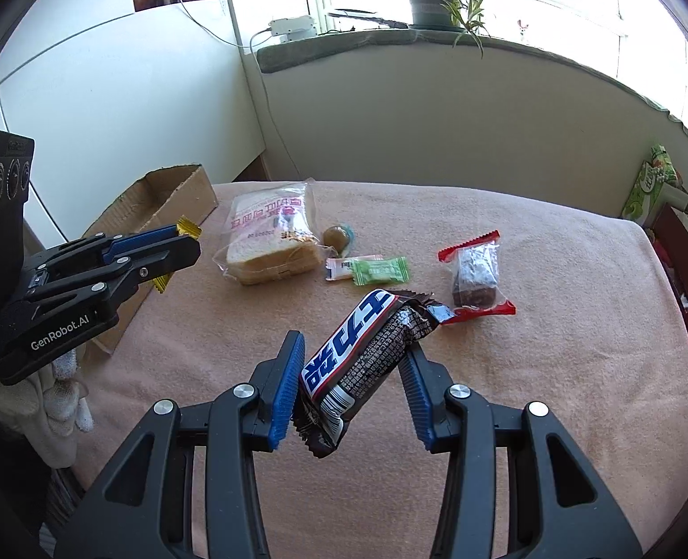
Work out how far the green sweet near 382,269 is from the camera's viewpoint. It's roughly 218 millimeters from the lens.
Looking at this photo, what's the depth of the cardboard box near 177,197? About 261 millimeters from the camera.
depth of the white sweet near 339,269 Its depth is about 229 millimeters.
